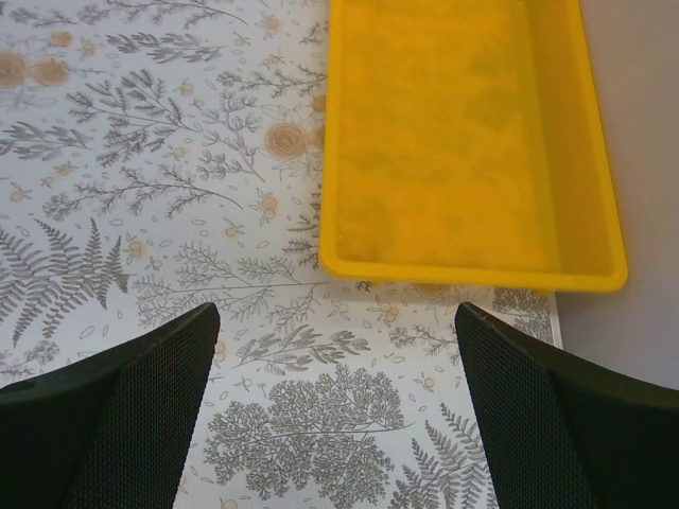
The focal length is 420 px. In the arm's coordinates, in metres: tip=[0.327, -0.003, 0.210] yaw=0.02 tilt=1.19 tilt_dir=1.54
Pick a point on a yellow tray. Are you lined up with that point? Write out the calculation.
Yellow tray: pixel (468, 174)
Where the gripper would land if lowered straight down: (306, 358)
Gap right in the image ≈ 0.152 m
Gap up in the image ≈ 0.176 m
Image right, in the arm's axes = (cos(yaw), sin(yaw)) = (cos(0.02), sin(0.02)) = (1.000, 0.020)
Image up, in the arm's axes = (-sin(yaw), cos(yaw)) = (-0.020, 1.000)
Move = gap right × image right + gap up × image up = 0.152 × (1.000, 0.020) + 0.176 × (-0.020, 1.000) = (0.148, 0.179) m
Goal = tip + move = (0.327, -0.003) + (0.148, 0.179) = (0.475, 0.176) m
Length of the move = √(0.148² + 0.179²) = 0.232 m
Lined up (within 0.02 m)? 0.232 ≥ 0.02, so no
